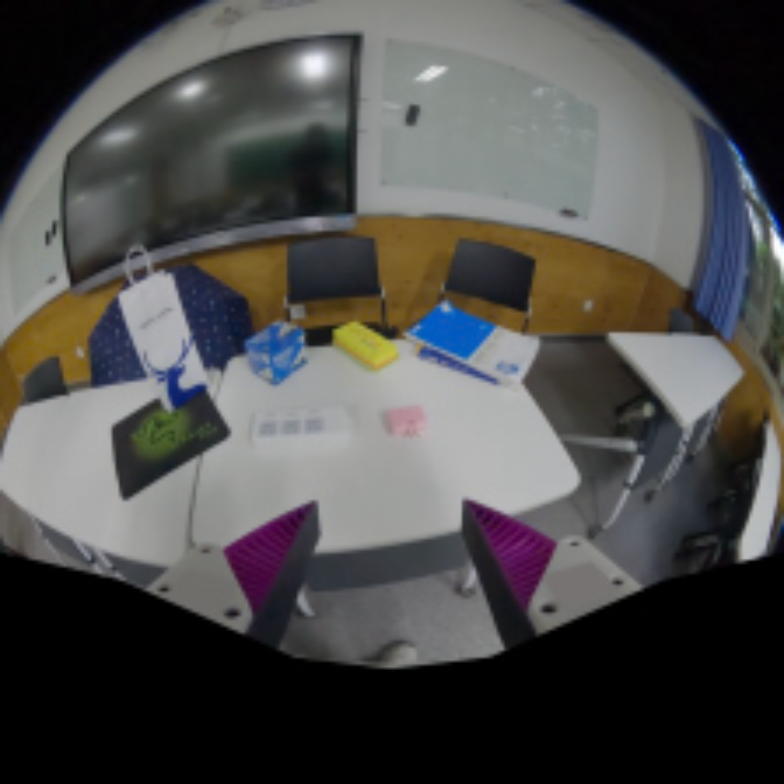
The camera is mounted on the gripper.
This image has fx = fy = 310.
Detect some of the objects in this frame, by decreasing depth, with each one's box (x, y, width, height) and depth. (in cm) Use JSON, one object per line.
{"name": "black chair", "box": [441, 238, 95, 94], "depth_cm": 139.7}
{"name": "black chair", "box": [284, 238, 112, 108], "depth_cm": 130.8}
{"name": "blue book", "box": [406, 301, 88, 59], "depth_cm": 79.4}
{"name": "yellow box", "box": [332, 322, 67, 49], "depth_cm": 71.5}
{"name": "blue tissue box", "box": [245, 322, 63, 63], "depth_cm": 60.8}
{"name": "pink sticky note pad", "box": [385, 406, 42, 28], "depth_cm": 57.1}
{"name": "white power strip", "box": [252, 406, 98, 46], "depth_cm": 53.8}
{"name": "black mouse pad", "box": [112, 392, 119, 108], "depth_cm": 49.0}
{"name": "white paper bag", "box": [119, 245, 87, 165], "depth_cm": 43.7}

